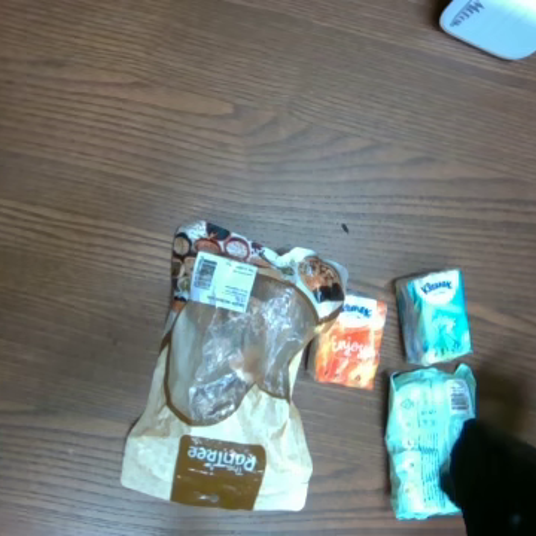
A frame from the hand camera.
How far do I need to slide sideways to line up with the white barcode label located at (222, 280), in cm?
Right by 0.2 centimeters.
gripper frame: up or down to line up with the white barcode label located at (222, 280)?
Down.
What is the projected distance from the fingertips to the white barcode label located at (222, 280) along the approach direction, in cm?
26.5 centimeters.
